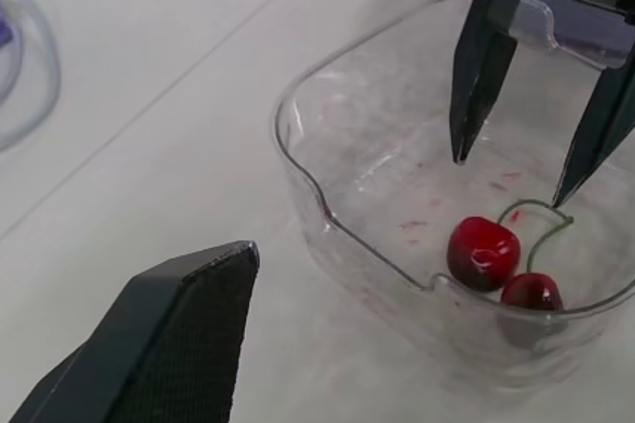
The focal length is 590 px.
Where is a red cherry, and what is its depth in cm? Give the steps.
Position in the image: (482, 247)
Opposite edges: (450, 242), (514, 268)
Size in the image = √((514 - 450)² + (268 - 242)²) = 69 px
Actual size ≈ 3.0 cm
Distance = focal length · actual size / size in the image = 590 · 3.0 / 69 = 25.7 cm
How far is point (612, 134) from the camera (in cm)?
19.3
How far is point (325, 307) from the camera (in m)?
0.252
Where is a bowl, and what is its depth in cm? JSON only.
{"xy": [380, 190], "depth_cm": 29.0}
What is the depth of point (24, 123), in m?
0.325
